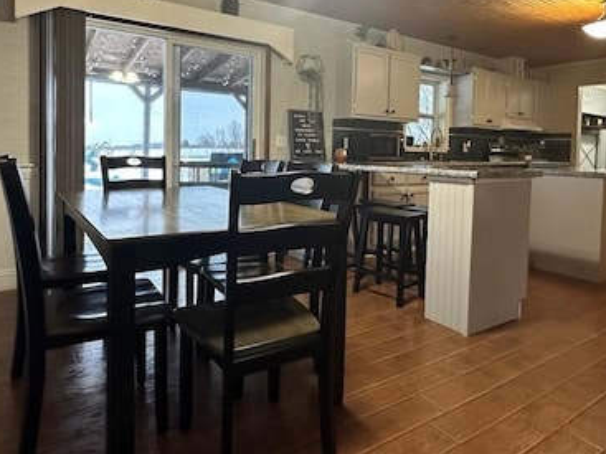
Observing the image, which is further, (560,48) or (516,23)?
(560,48)

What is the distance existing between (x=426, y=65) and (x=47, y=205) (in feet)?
14.5

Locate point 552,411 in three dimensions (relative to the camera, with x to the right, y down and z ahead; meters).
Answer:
(1.03, 0.74, 1.97)

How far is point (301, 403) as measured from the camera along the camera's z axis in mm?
2019

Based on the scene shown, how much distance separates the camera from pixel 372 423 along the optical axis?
1.87 m

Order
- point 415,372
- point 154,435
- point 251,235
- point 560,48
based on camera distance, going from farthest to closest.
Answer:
point 560,48
point 415,372
point 154,435
point 251,235

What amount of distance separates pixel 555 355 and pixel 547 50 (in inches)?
197

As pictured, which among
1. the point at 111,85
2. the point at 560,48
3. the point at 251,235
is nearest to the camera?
the point at 251,235

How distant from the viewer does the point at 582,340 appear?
2.68 meters

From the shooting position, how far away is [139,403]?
199cm

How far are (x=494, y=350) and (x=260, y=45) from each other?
10.6ft

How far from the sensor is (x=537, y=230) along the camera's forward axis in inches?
163

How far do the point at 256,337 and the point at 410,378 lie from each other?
1.02 m

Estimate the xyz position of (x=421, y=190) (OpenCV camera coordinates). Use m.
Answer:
(1.29, -0.43, 4.84)

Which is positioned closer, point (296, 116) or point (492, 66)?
point (296, 116)

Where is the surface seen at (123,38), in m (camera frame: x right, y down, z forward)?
(-1.49, -1.58, 3.56)

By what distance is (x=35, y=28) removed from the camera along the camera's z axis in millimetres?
3089

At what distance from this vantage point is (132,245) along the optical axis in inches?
54.7

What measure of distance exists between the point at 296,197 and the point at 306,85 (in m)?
3.49

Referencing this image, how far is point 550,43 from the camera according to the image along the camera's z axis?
5.50 metres

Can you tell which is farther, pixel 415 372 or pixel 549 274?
pixel 549 274

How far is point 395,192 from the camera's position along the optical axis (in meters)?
4.72

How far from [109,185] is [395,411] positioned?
2.05m
